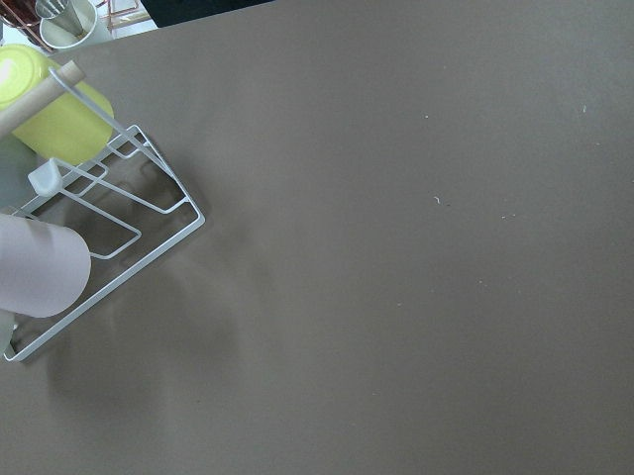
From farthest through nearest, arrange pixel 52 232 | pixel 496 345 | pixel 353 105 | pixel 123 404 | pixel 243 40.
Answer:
pixel 243 40 > pixel 353 105 > pixel 123 404 > pixel 496 345 > pixel 52 232

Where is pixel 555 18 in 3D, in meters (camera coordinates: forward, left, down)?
(0.463, -0.240, -0.224)

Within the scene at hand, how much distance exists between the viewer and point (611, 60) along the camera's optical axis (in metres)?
0.444

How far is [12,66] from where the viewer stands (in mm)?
328

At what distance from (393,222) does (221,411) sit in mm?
232

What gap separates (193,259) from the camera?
17.62 inches

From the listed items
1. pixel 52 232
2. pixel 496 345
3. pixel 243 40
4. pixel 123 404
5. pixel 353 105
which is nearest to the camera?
pixel 52 232

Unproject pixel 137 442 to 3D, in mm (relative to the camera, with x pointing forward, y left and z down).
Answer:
(412, 161, 182)

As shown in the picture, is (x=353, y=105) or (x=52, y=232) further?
(x=353, y=105)

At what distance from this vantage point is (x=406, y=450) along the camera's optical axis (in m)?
0.383

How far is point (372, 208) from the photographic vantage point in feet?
1.437

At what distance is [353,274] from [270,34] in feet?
0.916

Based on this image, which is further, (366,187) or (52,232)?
(366,187)

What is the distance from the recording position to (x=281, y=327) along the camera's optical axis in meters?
0.421

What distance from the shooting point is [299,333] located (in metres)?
0.418

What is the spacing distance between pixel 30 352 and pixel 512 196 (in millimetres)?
481

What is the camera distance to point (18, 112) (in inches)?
12.16

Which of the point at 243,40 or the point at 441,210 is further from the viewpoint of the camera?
the point at 243,40

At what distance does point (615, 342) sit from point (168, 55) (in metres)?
0.520

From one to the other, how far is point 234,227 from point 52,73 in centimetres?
20.1

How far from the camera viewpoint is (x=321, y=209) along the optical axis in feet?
1.457

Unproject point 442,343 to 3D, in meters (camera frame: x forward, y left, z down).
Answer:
(0.400, -0.108, 0.090)

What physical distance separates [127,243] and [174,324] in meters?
0.094
